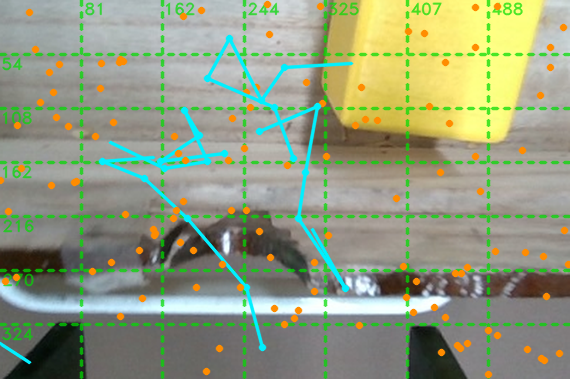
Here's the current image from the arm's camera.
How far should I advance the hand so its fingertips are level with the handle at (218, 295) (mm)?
77 millimeters
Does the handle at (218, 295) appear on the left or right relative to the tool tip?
Left
